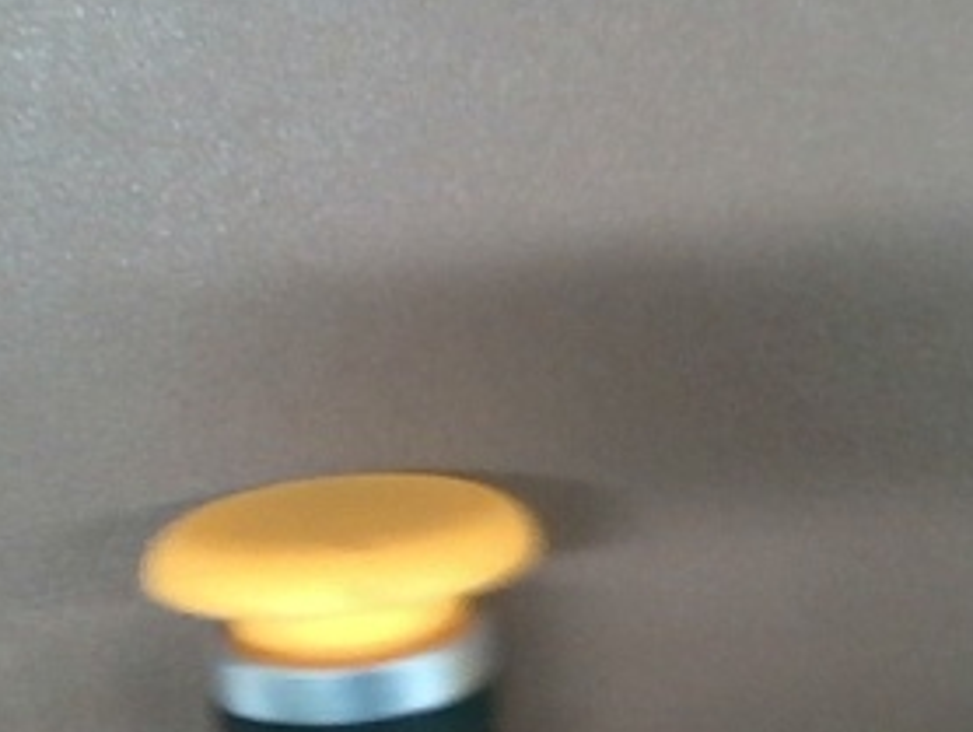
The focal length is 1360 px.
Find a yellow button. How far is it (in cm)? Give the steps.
Pixel: (362, 569)
Edge pixels: (150, 592), (539, 548)
Size in the image = sqrt((539 - 150)^2 + (592 - 548)^2) = 391 px
Physical size: about 4.0 cm
Depth = focal length * physical size / size in the image = 1360 * 4.0 / 391 = 13.9 cm
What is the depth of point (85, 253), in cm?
15.1
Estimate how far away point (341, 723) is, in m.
0.133
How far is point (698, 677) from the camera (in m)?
0.161
